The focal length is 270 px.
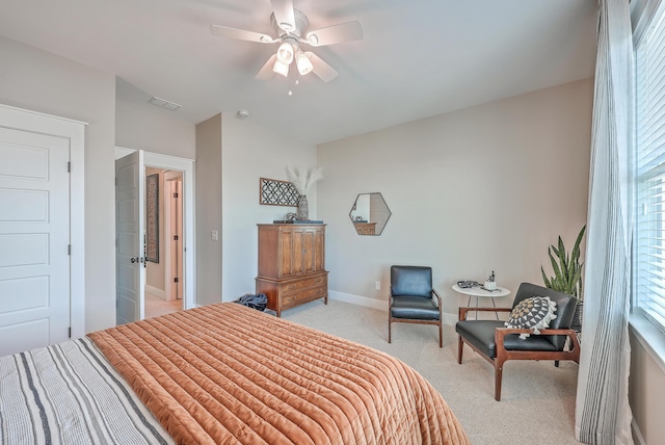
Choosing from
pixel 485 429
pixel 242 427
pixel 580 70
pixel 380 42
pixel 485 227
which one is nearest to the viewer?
pixel 242 427

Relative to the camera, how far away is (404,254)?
12.8 feet

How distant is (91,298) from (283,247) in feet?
6.67

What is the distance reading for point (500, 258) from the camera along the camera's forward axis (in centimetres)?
314

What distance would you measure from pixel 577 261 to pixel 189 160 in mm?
4756

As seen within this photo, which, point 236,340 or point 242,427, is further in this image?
point 236,340

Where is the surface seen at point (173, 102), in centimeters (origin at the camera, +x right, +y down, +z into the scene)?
(-192, -144, 321)

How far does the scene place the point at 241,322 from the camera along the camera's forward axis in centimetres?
178

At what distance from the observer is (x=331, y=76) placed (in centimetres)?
215

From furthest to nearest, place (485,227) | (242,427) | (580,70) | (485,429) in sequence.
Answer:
(485,227) → (580,70) → (485,429) → (242,427)

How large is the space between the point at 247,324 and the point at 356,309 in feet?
8.65

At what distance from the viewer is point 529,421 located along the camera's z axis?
179cm

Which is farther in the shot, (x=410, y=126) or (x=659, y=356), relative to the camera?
(x=410, y=126)

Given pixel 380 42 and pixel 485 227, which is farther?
pixel 485 227

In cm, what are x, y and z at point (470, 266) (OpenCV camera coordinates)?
(172, 55, 334)

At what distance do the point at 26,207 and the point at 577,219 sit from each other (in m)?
5.01

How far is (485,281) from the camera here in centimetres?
316

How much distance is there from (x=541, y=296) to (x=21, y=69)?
472 centimetres

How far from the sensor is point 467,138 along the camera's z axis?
337cm

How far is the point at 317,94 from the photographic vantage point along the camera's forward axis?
300cm

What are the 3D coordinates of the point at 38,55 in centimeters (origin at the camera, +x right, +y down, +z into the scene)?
(-247, -140, 224)

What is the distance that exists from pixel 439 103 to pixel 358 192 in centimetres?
172

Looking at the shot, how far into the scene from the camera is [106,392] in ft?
3.47
